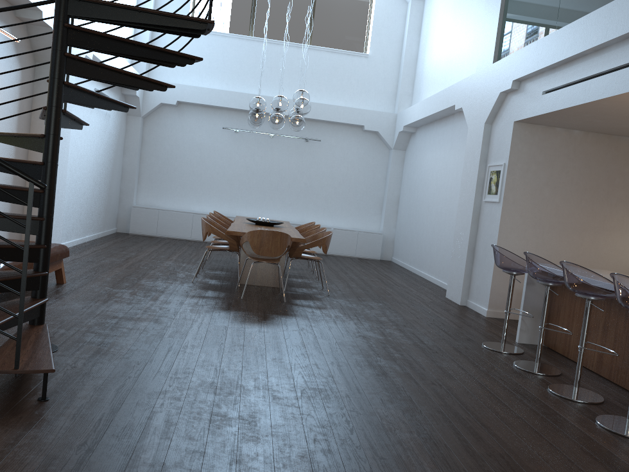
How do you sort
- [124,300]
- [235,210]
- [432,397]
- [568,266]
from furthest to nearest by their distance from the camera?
[235,210] > [124,300] > [568,266] > [432,397]

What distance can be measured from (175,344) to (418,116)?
7995 millimetres

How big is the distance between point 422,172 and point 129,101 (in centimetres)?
630

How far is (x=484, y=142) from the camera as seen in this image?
25.7ft

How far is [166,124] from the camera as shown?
12682mm

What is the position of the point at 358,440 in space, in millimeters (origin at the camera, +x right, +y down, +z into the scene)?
(238, 1108, 3081)

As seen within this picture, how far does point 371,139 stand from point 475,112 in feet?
16.9

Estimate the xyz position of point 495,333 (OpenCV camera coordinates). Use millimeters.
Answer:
(2011, 1085, 6327)

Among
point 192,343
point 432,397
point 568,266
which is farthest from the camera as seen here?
point 192,343

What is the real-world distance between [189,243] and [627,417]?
31.2ft

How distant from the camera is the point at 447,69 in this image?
1061cm

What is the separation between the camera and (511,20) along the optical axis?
7.41m

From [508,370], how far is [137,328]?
125 inches

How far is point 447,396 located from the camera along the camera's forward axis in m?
3.99

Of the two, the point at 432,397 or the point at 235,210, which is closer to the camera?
the point at 432,397

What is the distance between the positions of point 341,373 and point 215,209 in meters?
9.19

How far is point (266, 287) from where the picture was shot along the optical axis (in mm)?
7614

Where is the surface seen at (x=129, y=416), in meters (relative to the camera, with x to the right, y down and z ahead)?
(-0.99, 0.97, 3.05)

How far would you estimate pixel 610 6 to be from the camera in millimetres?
5182

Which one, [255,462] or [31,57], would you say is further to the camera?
[31,57]

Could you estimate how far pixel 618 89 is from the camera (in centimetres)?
510

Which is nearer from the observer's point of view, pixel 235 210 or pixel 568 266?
pixel 568 266

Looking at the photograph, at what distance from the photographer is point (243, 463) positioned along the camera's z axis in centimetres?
268
